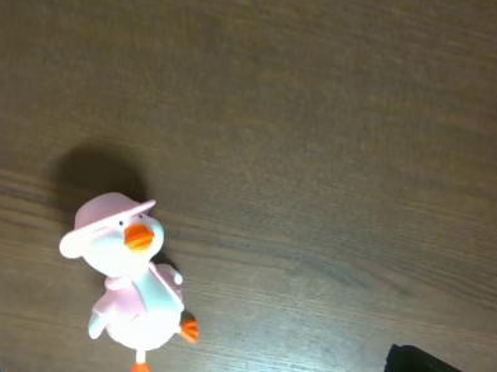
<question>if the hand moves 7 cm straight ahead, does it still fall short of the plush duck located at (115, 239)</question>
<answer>Yes.</answer>
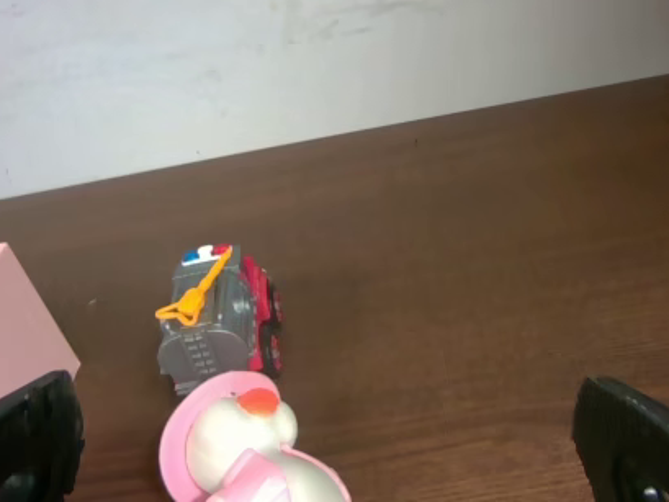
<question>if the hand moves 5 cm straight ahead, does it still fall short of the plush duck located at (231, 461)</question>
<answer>Yes.</answer>
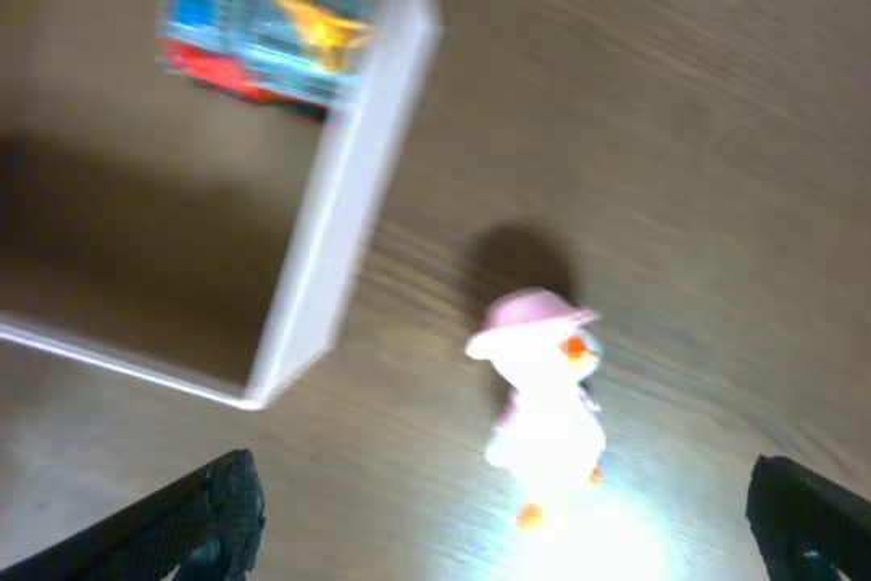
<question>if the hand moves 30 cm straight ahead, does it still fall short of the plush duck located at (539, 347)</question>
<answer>No.</answer>
